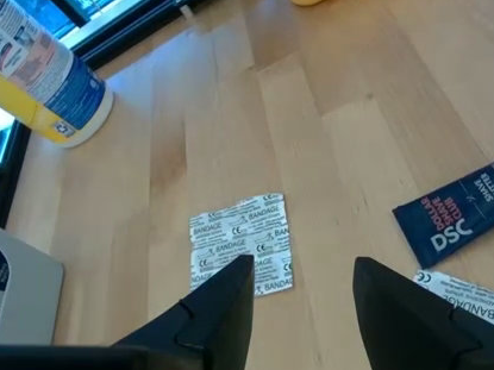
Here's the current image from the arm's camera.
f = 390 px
Query: If the silvery square packet at (242,244) and the dark blue tube swapped places, on which side of the silvery square packet at (242,244) would the dark blue tube then be in the image, left or right?
Result: left
Query: Is the list [the silvery square packet at (242,244), the dark blue tube] already sorted by image x from smallest to largest, with x growing rightward?
Result: yes
